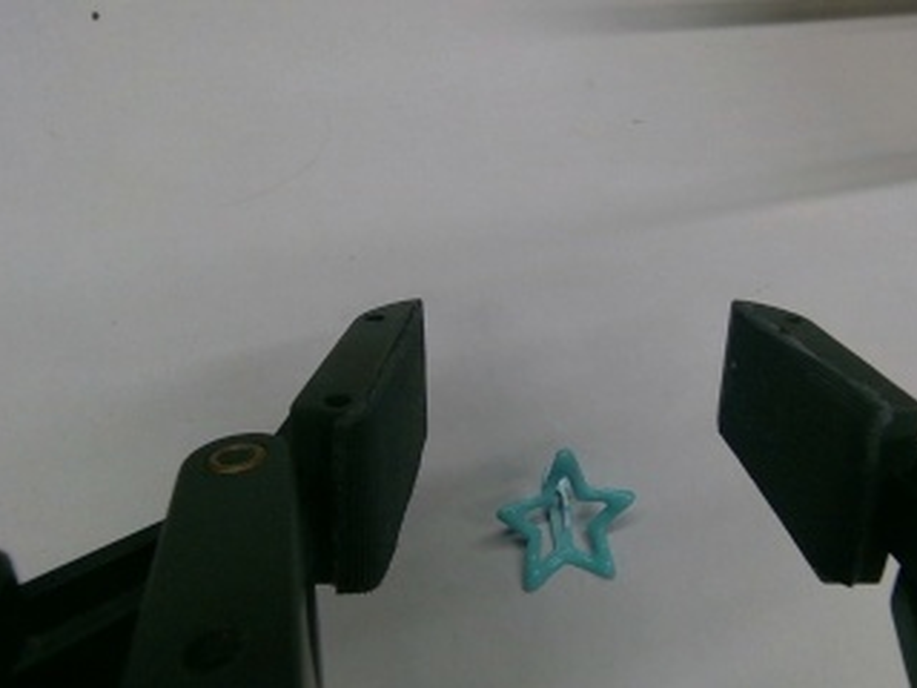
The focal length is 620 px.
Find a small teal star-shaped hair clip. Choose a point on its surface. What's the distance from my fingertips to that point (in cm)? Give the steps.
Where the fingertips would meet: pixel (588, 355), depth: about 11.2 cm
Small teal star-shaped hair clip: pixel (565, 485), depth: about 14.1 cm
Forward = object depth - fingertip depth = 14.1 - 11.2 = 2.9 cm
Right of the fingertips: about -0.2 cm
Down from the fingertips: about 3.0 cm
Distance = sqrt(forward^2 + right^2 + down^2) = sqrt(2.9^2 + (-0.2)^2 + 3.0^2) = 4.2 cm
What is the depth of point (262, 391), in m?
0.140
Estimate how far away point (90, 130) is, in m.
0.154
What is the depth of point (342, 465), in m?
0.072
